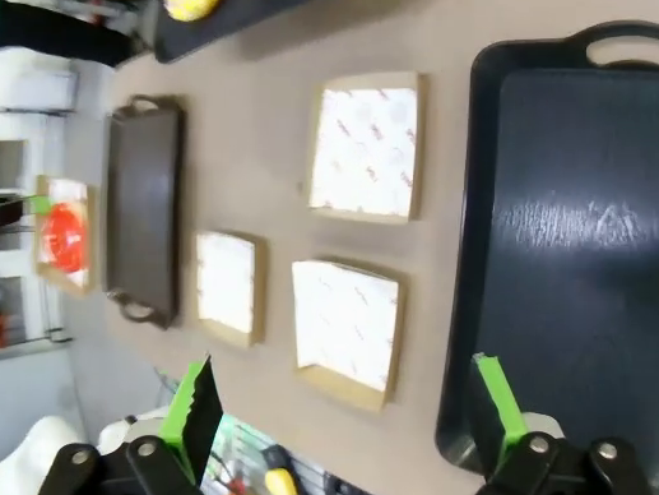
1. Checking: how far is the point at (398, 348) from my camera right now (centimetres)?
About 46.1 cm
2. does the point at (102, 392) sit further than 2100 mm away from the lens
Yes
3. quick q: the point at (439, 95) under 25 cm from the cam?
No
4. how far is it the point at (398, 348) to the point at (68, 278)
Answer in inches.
About 16.3 in
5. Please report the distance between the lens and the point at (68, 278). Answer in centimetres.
About 52.7 cm
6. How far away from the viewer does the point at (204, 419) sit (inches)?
About 4.6 in
